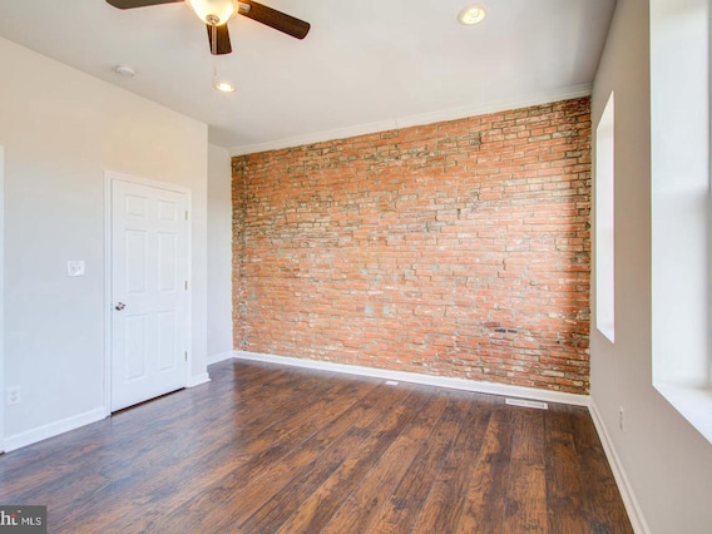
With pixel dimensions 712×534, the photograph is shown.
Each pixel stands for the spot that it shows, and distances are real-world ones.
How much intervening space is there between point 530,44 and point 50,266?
13.1 ft

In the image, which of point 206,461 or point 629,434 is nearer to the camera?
point 629,434

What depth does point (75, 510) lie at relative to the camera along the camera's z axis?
195 cm

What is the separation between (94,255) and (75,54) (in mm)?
1548

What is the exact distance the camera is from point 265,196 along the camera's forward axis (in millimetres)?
4967

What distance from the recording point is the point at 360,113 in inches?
154

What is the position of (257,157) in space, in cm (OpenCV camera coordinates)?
(-136, -151, 504)

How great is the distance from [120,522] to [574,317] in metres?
3.64

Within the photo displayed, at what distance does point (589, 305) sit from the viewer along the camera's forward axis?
3.27m

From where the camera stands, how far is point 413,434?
111 inches

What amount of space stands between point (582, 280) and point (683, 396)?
82.9 inches

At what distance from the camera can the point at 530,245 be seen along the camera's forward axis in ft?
11.4

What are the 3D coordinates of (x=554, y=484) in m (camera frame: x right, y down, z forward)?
(1.17, 1.28, 2.13)

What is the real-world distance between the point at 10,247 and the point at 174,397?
187 cm

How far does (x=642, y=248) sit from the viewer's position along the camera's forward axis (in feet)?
5.65

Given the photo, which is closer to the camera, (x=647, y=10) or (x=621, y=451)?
(x=647, y=10)

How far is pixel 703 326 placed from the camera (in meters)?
1.45

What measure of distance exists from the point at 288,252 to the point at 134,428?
99.8 inches

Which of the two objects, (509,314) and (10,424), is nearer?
(10,424)

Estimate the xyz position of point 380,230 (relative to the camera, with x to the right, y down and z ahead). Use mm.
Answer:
(284, -428, 4207)

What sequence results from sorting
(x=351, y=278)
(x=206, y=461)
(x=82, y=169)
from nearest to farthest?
(x=206, y=461) < (x=82, y=169) < (x=351, y=278)

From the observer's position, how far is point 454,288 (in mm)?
3822

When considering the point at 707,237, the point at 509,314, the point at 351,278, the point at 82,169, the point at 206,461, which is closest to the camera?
the point at 707,237
